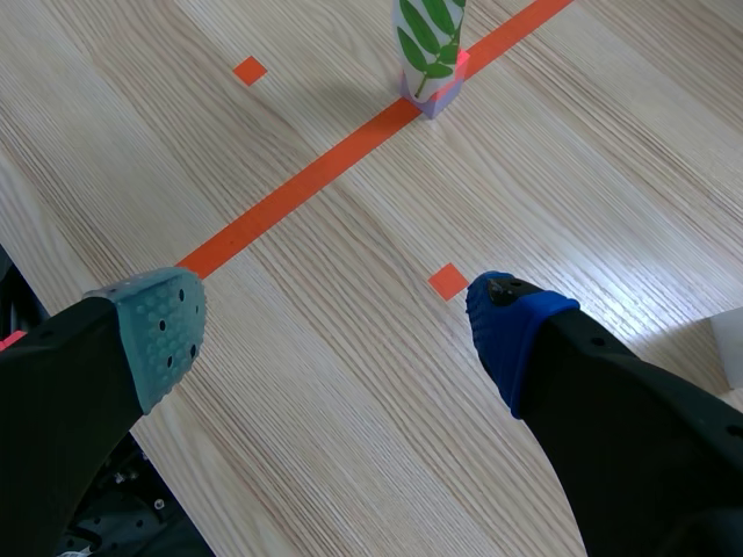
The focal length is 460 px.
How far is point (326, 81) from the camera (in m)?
0.344
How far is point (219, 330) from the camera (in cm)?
29.0
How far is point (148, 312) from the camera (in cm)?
10.3
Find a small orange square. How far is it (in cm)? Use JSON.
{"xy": [447, 281], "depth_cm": 30.2}
